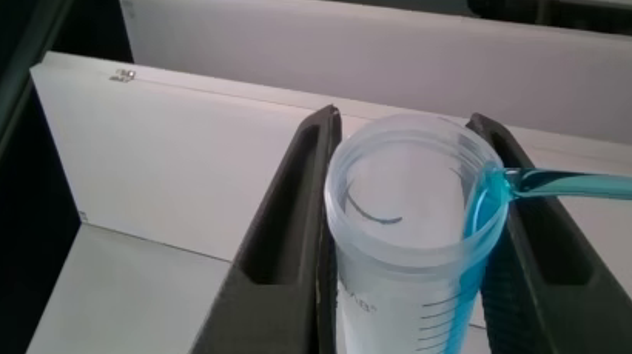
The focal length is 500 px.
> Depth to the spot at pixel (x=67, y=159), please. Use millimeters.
It's 1195 millimeters away.
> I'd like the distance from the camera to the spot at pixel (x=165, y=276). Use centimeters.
The camera is 123.1 centimeters from the spot at pixel (x=165, y=276).
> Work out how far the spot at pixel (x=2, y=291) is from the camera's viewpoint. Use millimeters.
The camera is 3190 millimeters from the spot at pixel (x=2, y=291).
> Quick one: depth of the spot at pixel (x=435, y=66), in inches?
Around 39.3 inches.
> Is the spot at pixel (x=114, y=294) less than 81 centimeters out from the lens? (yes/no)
No.
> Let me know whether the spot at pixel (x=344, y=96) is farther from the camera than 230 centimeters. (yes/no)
No.
